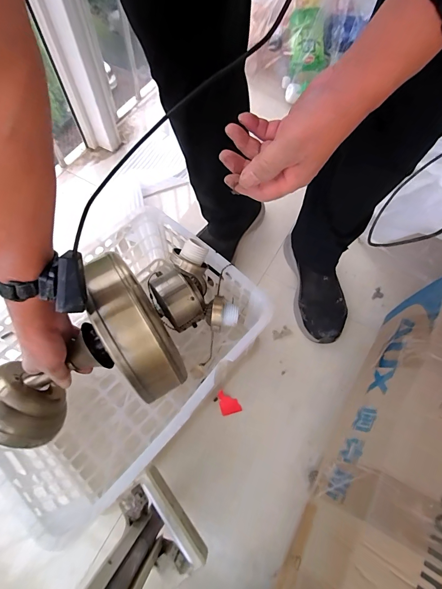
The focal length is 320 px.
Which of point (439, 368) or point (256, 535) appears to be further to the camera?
point (256, 535)

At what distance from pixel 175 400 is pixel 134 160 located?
2.022 ft

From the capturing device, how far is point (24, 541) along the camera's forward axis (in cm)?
52.5

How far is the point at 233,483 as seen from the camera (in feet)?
1.844

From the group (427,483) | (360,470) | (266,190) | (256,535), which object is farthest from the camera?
(256,535)

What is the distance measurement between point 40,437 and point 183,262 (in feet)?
1.086

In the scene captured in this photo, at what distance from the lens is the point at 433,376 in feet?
1.452

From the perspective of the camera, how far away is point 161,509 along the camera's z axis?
0.431 metres

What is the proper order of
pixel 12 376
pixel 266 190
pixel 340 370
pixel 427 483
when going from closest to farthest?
pixel 266 190, pixel 427 483, pixel 12 376, pixel 340 370

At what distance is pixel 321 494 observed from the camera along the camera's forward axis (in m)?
0.444

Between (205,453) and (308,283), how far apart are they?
38.1 centimetres

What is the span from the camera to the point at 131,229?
587mm

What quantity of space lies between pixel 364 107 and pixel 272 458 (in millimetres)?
552

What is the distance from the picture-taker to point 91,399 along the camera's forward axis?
57.4 centimetres

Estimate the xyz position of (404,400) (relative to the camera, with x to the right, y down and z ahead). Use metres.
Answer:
(0.251, 0.145, 0.438)

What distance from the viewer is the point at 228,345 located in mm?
645

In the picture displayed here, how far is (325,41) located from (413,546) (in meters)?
1.102

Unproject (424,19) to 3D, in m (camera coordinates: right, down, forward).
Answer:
(0.151, -0.204, 0.237)

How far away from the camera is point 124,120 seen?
916 millimetres

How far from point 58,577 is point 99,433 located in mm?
220

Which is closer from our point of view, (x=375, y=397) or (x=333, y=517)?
(x=333, y=517)

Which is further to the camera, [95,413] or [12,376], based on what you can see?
[95,413]

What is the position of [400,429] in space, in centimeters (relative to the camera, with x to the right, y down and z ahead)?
(23.2, 17.5, 41.2)
